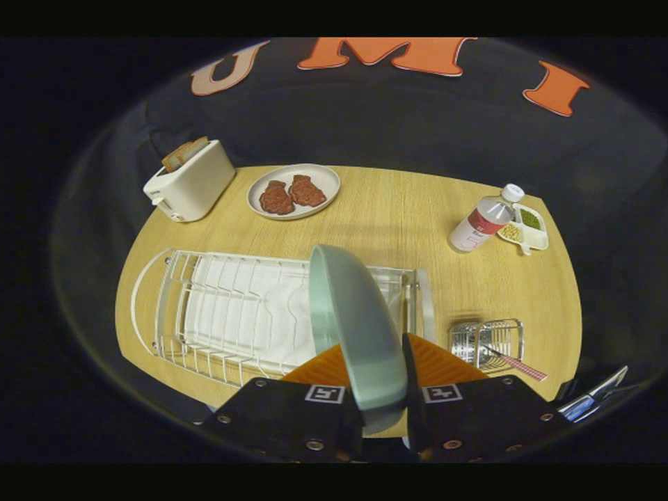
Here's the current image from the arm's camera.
How far would I have to move to get from point x=279, y=140 to the square black-and-white tag at x=324, y=394 in a straight line? No need to be exact.
60 centimeters
Depth reading at the dish rack at x=232, y=313? No need to be exact.
35 centimeters
How far apart, point to point, are the wooden counter at x=399, y=216 and the basket at x=486, y=341? No need to be exact.
31 centimeters
What's the range from the camera to the square black-and-white tag at x=324, y=394? No need to be exact.
7 centimeters
What depth would a depth sensor at the camera report for the basket at x=486, y=341? No need to be exact.
26 centimeters
Judge whether the wooden counter at x=399, y=216 lies more than 60 centimeters away from the camera. Answer yes or no.
No
